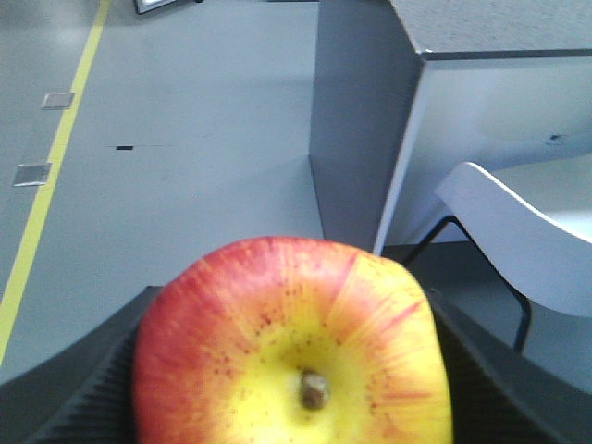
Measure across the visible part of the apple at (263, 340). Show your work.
Real size ~ 6.2 cm
Endpoints: (137, 340), (437, 340)
Size in the image = 437 - 137 = 300 px
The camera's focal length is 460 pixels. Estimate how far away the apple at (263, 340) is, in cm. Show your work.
Distance from the camera = focal length * real size / size in the image = 460 * 6.2 / 300 = 9.5 cm
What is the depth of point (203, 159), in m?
1.787
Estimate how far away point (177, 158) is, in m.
1.784
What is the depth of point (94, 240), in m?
1.527
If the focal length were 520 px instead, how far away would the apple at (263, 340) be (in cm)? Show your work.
Distance from the camera = focal length * real size / size in the image = 520 * 6.2 / 300 = 10.7 cm
